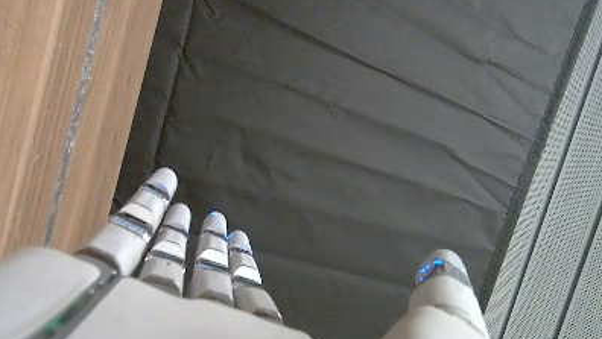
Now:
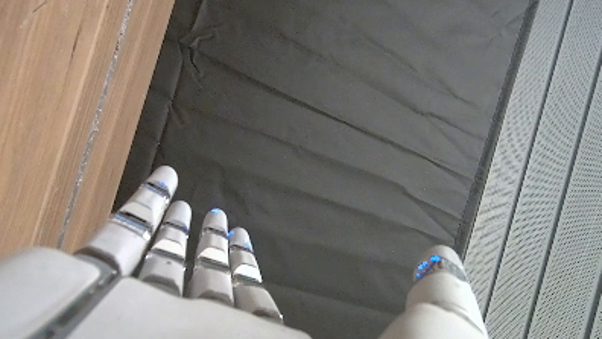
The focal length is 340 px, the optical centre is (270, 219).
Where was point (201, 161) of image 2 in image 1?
[218, 122]
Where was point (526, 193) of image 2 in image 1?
[575, 156]
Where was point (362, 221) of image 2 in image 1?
[402, 190]
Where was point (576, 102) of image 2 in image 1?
out of view
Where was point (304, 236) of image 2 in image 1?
[336, 208]
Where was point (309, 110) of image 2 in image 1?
[344, 58]
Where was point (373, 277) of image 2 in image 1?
[412, 253]
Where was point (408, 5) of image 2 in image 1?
out of view
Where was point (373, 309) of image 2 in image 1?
[411, 288]
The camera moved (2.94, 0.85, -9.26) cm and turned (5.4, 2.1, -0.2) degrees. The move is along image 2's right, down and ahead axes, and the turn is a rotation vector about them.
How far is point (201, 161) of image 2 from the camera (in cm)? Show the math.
Match in image 1: (218, 122)
Lens distortion: small, but non-square pixels can throw off triangulation
Depth by eye ≈ 71.4 cm
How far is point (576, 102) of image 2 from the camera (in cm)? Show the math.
Match in image 1: out of view, so can't triangulate
Depth by eye ≈ 144.1 cm
